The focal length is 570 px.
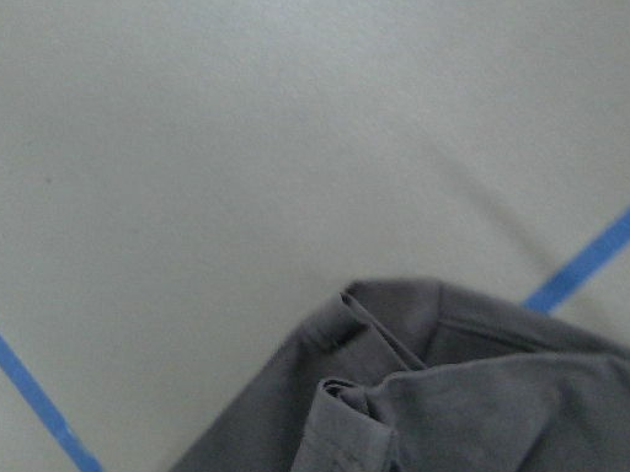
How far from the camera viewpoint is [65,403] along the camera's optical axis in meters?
0.260

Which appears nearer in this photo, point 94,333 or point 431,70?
point 431,70

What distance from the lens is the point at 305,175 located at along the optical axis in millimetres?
236

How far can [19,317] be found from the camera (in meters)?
0.264

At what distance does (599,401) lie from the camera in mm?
215

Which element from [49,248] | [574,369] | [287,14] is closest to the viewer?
[574,369]

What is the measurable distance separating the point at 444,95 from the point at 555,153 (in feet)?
0.157

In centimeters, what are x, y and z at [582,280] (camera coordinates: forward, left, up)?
(21.9, -10.1, -1.7)

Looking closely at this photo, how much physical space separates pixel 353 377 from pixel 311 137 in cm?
9.9

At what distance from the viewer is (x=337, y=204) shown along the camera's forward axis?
233mm

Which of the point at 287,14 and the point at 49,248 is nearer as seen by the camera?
the point at 287,14

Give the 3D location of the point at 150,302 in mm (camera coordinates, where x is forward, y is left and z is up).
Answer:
(252, 73, -30)

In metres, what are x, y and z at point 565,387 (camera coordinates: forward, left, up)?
(0.217, -0.093, -0.057)

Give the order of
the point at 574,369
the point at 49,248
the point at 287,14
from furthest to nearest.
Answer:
1. the point at 49,248
2. the point at 287,14
3. the point at 574,369

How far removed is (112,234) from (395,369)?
13.7 centimetres

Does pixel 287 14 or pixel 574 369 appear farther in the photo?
pixel 287 14

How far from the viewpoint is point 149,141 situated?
0.819 feet

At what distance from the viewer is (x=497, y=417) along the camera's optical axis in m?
0.218

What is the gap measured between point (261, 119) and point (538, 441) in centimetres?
16.7

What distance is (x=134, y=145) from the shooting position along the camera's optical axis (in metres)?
0.251

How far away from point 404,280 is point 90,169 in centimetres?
14.9

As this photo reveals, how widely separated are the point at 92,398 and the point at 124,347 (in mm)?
29

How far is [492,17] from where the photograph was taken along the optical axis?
0.225 meters
